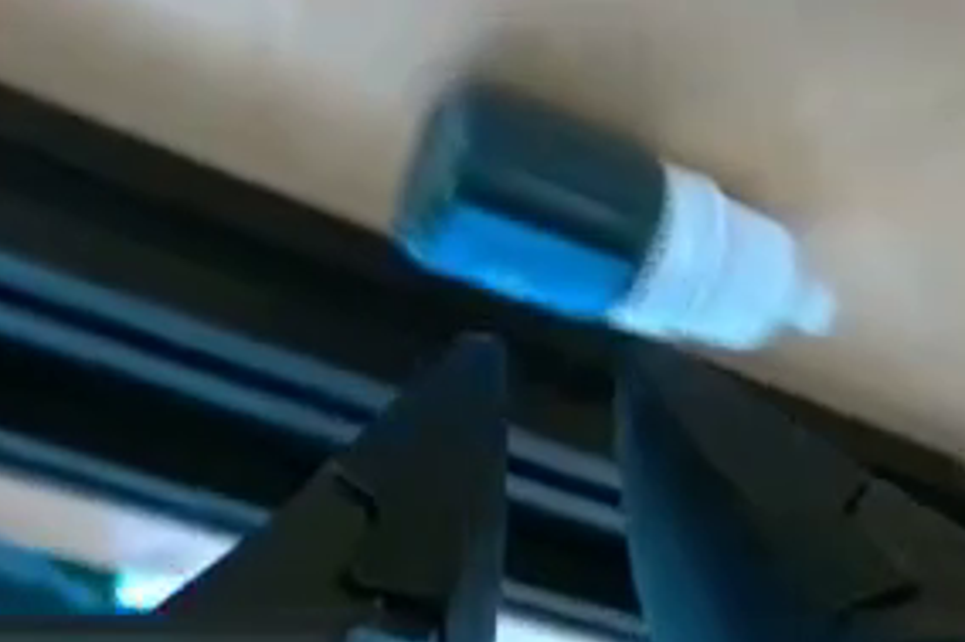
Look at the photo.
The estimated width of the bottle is 20 millimeters.
